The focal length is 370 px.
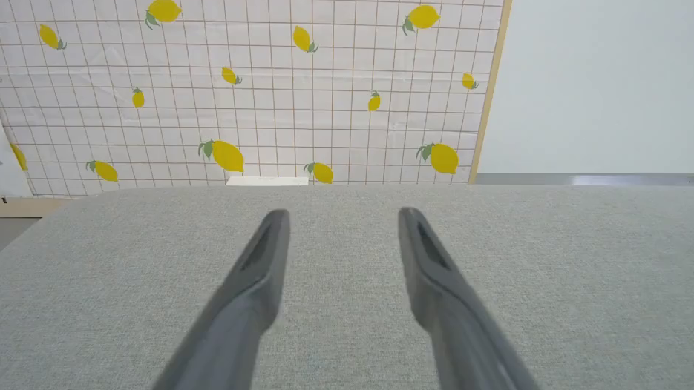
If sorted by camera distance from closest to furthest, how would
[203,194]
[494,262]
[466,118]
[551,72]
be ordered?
[494,262] → [203,194] → [466,118] → [551,72]

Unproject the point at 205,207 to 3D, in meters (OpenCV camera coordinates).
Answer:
(-0.168, 0.015, 0.424)

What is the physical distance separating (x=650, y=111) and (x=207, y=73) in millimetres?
1377

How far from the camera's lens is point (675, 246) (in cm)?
37.5

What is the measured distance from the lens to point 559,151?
123.9cm

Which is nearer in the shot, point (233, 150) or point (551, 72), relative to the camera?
point (233, 150)

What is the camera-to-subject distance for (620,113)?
1188 millimetres

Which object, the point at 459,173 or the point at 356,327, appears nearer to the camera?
the point at 356,327

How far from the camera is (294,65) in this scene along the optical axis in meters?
0.884

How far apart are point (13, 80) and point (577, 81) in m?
1.580

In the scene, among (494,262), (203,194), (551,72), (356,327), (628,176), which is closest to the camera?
(356,327)

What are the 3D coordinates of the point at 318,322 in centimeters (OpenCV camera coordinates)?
(-2.1, 9.5, 26.8)

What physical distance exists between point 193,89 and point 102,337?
0.772m

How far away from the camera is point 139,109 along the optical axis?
0.909m

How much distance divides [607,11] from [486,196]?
958 mm

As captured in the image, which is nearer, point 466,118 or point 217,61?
point 217,61

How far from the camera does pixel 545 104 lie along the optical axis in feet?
3.794

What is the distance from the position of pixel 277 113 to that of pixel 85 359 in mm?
778

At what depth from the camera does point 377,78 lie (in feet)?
2.996

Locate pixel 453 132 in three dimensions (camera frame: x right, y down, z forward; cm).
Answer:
(29.1, -17.2, 99.7)

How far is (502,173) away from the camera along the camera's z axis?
4.143 feet

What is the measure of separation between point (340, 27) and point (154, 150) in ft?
1.956

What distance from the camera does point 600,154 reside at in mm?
1256
